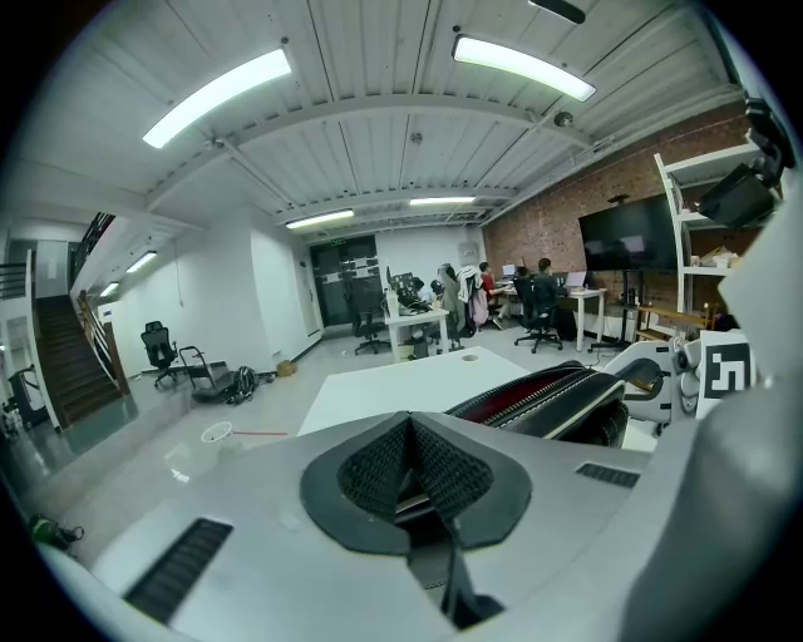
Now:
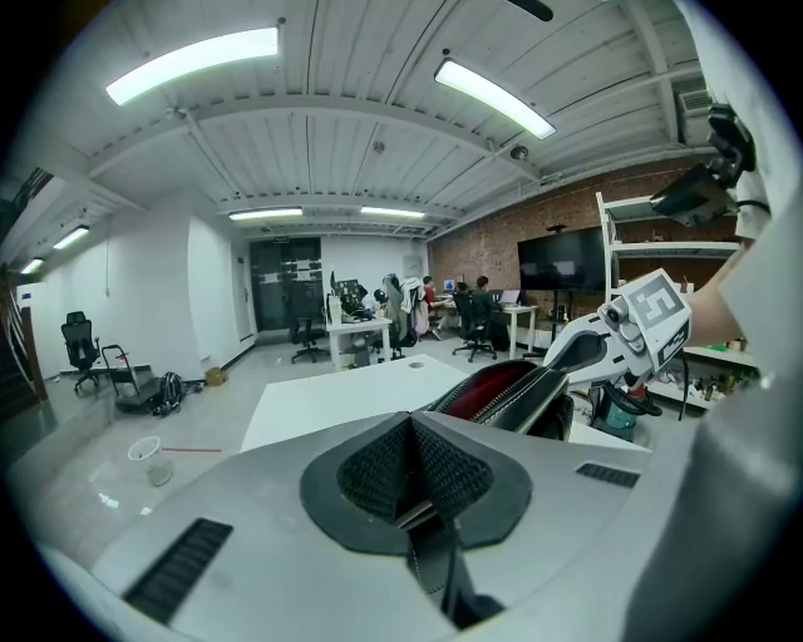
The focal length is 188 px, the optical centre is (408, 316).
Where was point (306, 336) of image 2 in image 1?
[368, 329]
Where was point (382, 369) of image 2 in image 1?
[436, 361]
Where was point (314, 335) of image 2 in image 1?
[375, 328]
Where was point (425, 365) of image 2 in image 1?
[479, 358]
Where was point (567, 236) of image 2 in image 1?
[631, 207]
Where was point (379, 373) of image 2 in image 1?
[433, 365]
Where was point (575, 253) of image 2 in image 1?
[642, 227]
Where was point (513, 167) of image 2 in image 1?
[561, 136]
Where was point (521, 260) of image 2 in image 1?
[584, 237]
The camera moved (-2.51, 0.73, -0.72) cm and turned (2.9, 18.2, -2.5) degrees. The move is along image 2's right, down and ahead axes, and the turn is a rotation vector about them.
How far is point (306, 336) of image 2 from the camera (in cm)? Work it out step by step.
In image 1: (368, 329)
Lens distortion: small
Without the rotation = (368, 329) rotated by (-2.9, -18.2, 2.5) degrees = (297, 338)
Disparity in x = 297 − 306 = -9 px, too small to triangulate
Estimated depth ≈ 288.2 cm
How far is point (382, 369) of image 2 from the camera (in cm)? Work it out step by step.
In image 1: (436, 361)
Lens distortion: small
Without the rotation = (436, 361) rotated by (-2.9, -18.2, 2.5) degrees = (373, 371)
Disparity in x = 373 − 382 = -9 px, too small to triangulate
Estimated depth ≈ 65.2 cm
